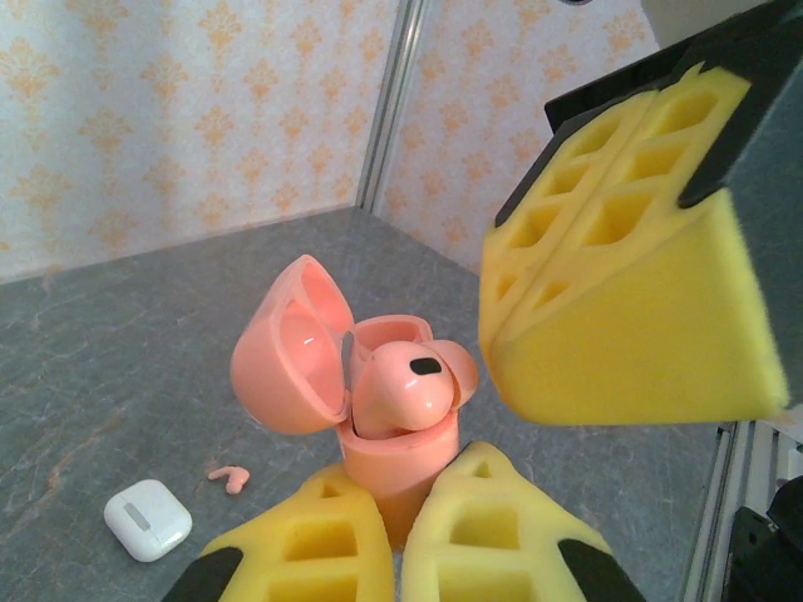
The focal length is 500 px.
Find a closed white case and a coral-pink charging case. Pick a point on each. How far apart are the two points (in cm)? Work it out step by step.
Closed white case: pixel (147, 518), depth ≈ 35.1 cm
Coral-pink charging case: pixel (392, 454), depth ≈ 7.6 cm
Difference in the image plane ≈ 22.1 cm
Depth difference = 35.1 - 7.6 = 27.5 cm
Straight-line distance = √(difference in the image plane² + depth difference²) = √(22.1² + 27.5²) = 35.3 cm
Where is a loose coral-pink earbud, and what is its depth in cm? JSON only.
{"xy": [235, 477], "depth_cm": 40.6}
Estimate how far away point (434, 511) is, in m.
0.068
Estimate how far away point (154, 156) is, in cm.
62.3
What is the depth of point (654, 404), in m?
0.072
